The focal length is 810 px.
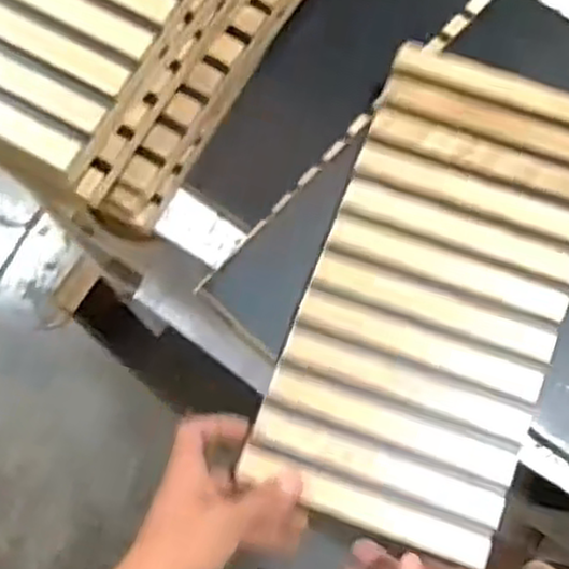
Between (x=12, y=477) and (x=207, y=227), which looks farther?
(x=12, y=477)

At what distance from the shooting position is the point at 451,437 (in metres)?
0.574

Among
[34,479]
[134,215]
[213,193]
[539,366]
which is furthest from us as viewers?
[34,479]

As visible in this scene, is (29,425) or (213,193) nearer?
(213,193)

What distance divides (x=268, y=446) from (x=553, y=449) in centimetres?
23.4

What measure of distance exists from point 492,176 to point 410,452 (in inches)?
8.69

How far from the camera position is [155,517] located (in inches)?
20.45

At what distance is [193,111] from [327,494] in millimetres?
318

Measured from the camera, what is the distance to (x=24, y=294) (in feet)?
5.147

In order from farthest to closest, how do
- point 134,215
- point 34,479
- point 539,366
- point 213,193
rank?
1. point 34,479
2. point 213,193
3. point 134,215
4. point 539,366

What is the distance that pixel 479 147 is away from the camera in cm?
62.9

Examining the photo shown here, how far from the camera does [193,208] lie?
71.0 cm

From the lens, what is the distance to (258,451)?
568 mm

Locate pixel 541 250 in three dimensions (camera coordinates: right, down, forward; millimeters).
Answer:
(193, -26, 603)

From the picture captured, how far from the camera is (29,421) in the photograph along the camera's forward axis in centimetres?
151.7

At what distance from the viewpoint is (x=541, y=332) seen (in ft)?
1.935

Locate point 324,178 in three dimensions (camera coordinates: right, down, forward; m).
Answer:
(0.032, -0.084, 0.648)

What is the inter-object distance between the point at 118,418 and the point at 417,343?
3.329ft

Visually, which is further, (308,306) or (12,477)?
(12,477)

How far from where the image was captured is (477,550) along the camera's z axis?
543mm

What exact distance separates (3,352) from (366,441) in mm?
1128

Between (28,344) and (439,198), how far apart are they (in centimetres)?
111.6

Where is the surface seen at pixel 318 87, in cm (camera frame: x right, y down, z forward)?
(3.3, -18.6, 78.1)
